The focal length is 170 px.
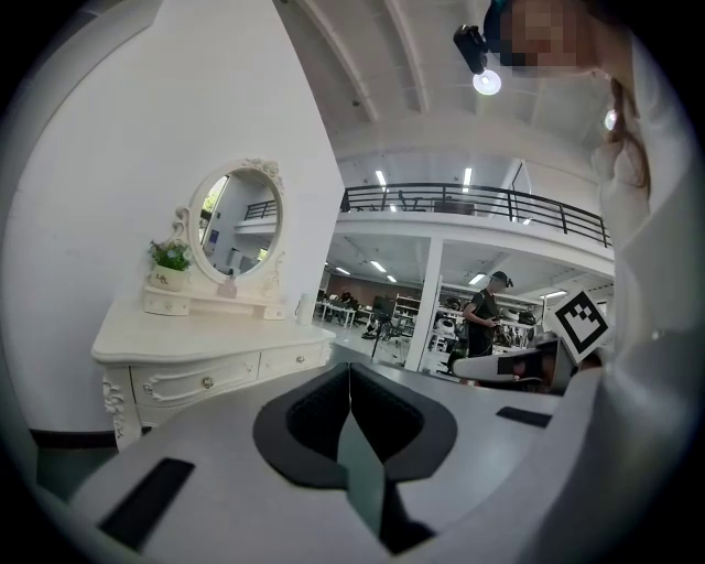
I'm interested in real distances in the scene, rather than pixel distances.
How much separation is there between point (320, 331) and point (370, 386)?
882mm

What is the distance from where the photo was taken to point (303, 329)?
0.85 meters

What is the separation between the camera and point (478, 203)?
263.9 centimetres

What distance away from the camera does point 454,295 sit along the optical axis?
2.73 meters

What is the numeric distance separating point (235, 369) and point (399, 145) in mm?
5074

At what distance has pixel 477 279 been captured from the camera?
3775 mm

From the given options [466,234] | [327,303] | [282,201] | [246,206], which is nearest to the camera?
[246,206]

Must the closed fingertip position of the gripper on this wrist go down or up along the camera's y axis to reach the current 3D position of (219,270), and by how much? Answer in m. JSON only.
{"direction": "up", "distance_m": 0.104}

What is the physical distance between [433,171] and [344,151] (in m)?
2.53

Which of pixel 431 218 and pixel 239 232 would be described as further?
pixel 431 218

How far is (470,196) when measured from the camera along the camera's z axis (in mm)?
2757

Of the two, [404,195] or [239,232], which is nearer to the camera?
[239,232]

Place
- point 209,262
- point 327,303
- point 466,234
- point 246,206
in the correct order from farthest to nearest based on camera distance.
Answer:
point 327,303
point 466,234
point 246,206
point 209,262

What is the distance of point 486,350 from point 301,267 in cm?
205.1

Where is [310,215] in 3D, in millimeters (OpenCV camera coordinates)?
(-290, -486, 1160)

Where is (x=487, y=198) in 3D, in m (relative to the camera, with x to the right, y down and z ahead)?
(2.812, -1.681, 2.607)

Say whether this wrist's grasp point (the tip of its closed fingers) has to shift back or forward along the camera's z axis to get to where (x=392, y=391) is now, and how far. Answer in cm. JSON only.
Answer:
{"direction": "back", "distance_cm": 4.1}

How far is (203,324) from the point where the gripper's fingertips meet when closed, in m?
0.66

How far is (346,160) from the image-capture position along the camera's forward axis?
421.3cm

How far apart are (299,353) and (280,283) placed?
49.8 centimetres

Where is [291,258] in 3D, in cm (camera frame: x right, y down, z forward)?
(-39.0, -15.3, 107.4)

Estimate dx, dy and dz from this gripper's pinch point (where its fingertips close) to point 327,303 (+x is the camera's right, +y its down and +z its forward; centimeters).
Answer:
(-76.2, 72.5, 556.9)

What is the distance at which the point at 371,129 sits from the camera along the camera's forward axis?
3.32 metres

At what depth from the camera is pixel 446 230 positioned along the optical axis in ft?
8.56

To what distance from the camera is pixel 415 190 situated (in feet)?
10.77

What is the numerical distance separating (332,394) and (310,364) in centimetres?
77.8

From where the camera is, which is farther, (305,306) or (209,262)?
(305,306)
